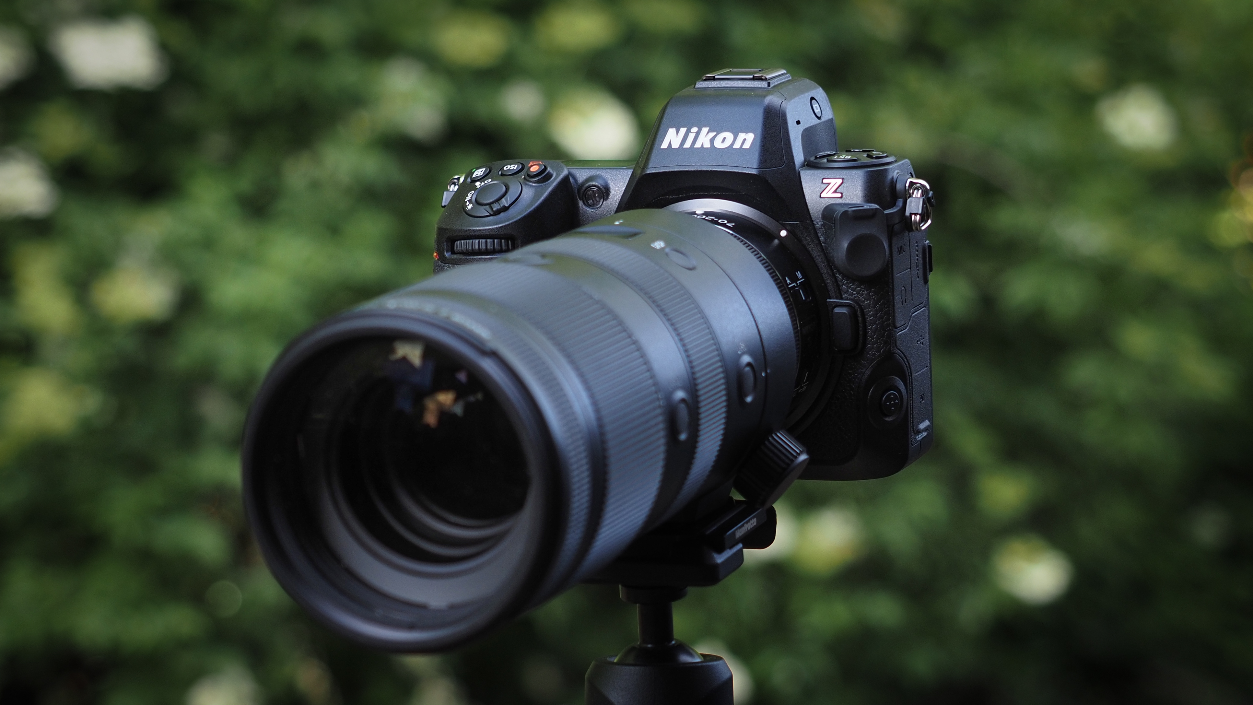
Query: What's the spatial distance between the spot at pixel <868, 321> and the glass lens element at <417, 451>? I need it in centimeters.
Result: Going straight from the spot at pixel <868, 321> to the glass lens element at <417, 451> covers 19 cm.
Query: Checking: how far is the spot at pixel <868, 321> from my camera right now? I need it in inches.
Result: The depth of the spot at pixel <868, 321> is 26 in.
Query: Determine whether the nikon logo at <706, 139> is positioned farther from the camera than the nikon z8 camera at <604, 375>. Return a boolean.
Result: True
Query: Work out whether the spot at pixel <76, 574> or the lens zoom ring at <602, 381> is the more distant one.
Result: Of the spot at pixel <76, 574> and the lens zoom ring at <602, 381>, the more distant from the viewpoint is the spot at pixel <76, 574>.
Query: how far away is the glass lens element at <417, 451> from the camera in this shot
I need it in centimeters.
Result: The glass lens element at <417, 451> sits 51 cm from the camera.
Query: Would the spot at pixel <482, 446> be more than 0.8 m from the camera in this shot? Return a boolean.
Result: False
